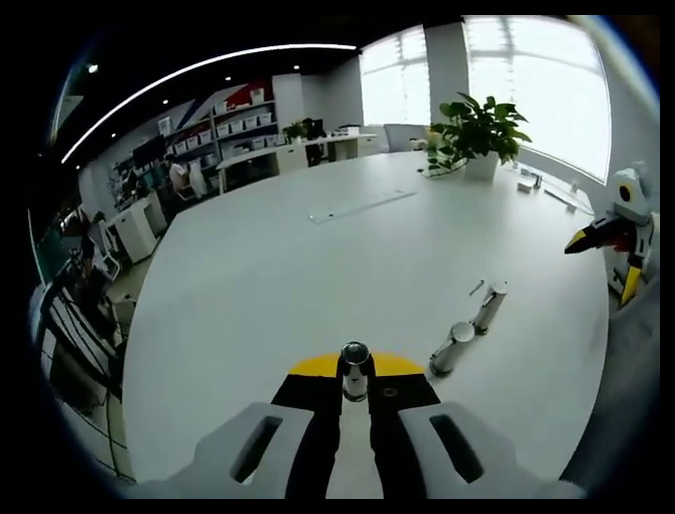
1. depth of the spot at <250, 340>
Roughly 220 mm
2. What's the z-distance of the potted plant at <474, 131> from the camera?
Roughly 602 mm
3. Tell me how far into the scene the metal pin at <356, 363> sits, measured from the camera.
Roughly 95 mm
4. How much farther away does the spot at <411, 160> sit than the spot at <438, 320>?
Roughly 736 mm
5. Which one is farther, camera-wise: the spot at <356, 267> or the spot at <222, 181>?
The spot at <222, 181>
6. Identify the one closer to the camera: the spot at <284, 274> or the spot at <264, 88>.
The spot at <284, 274>
